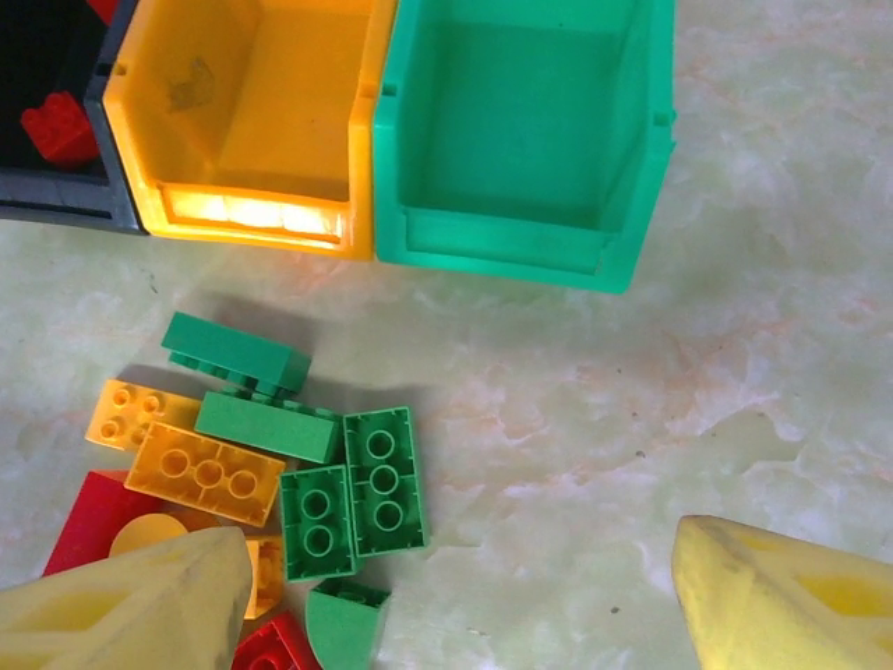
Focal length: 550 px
On the screen, to get to the small red plastic brick at (276,645), which vertical direction does the green brick at (265,366) need to take?
a: down
b: up
a
Picture-wise, does getting the green brick at (265,366) to the orange-yellow brick at (187,468) require moving it down or up?
a: up
b: down
b
Would the robot find the orange-yellow brick at (187,468) too wide for its fingers, which open to 1.8 centimetres?
a: No
b: Yes
b
Give the horizontal direction the orange-yellow brick at (187,468) has to move in to be centred in the image.
a: left
b: right
b
Is the green brick at (265,366) broader than 6 centimetres?
a: No
b: Yes
a
